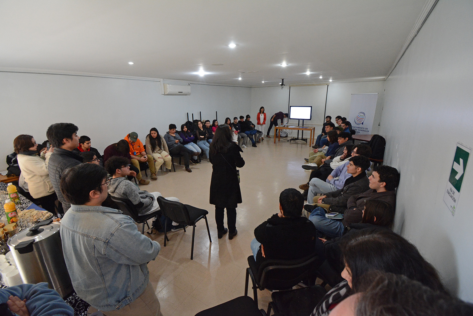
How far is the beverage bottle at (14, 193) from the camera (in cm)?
183.7
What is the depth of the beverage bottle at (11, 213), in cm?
155.4
